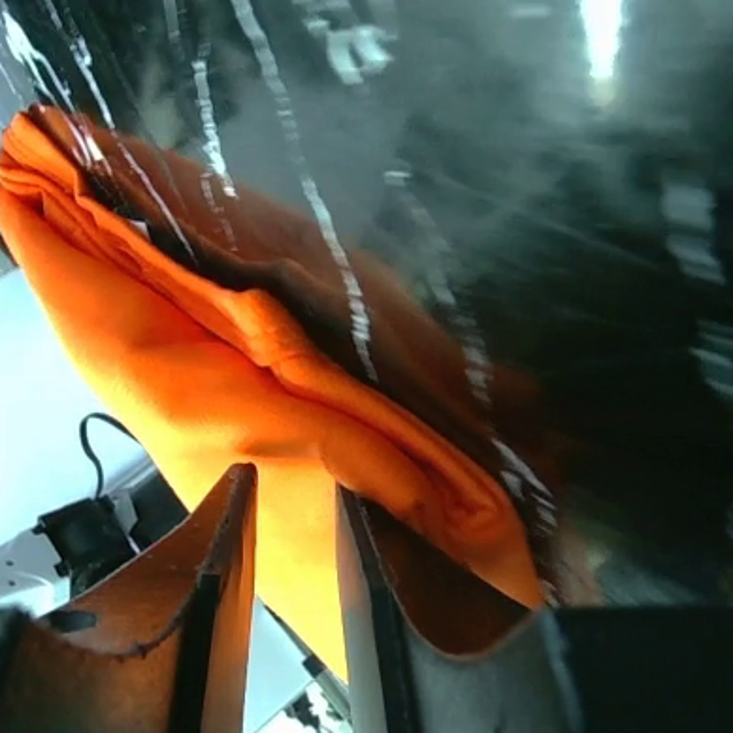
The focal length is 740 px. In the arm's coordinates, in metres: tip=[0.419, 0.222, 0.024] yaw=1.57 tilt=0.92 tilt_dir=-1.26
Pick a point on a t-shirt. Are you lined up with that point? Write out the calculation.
T-shirt: pixel (202, 323)
Going straight down, the gripper lands at: (294, 473)
Error right in the picture ≈ -0.042 m
Error up in the picture ≈ -0.004 m
Picture right, in the arm's axes = (cos(yaw), sin(yaw)) = (cos(1.57), sin(1.57)) = (0.001, 1.000)
Picture up, in the arm's axes = (-sin(yaw), cos(yaw)) = (-1.000, 0.001)
Move = error right · picture right + error up · picture up = -0.042 · (0.001, 1.000) + (-0.004) · (-1.000, 0.001) = (0.004, -0.042) m
Goal = tip + move = (0.419, 0.222) + (0.004, -0.042) = (0.423, 0.180) m
Length of the move = √(0.004² + (-0.042)²) = 0.042 m
Lined up (within 0.02 m)? 0.042 ≥ 0.02, so no
